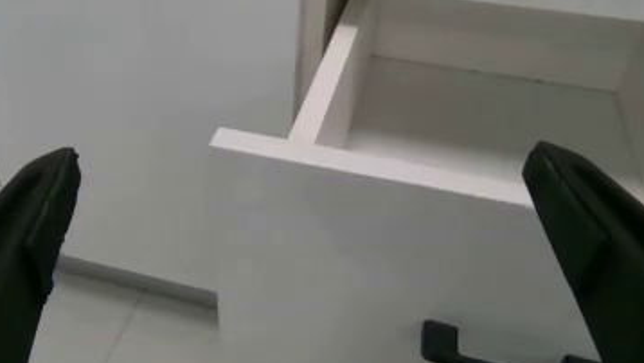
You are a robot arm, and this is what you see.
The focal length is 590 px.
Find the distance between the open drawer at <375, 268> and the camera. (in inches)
13.4 inches, roughly.

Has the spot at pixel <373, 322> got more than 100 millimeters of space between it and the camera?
Yes

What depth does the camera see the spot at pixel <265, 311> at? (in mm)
383 millimeters from the camera.

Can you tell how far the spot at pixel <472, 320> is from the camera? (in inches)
It's 13.8 inches away.

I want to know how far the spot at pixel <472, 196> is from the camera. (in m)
0.298 meters from the camera.

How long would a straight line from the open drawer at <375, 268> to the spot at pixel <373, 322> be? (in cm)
Straight line: 4.8 centimeters.

